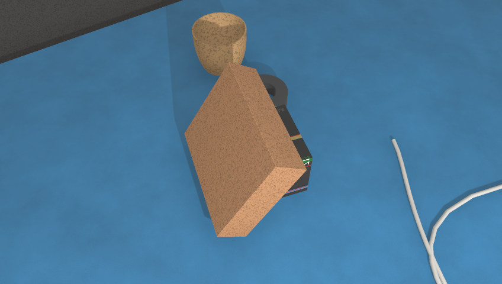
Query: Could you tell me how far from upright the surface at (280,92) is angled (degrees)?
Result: 90
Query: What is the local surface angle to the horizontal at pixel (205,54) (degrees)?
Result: 87
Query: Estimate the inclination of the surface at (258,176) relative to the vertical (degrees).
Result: 32
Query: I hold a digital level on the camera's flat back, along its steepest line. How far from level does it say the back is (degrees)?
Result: 38
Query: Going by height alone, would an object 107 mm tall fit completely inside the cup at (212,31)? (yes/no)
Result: No.
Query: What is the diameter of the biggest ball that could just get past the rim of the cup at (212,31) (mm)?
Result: 67
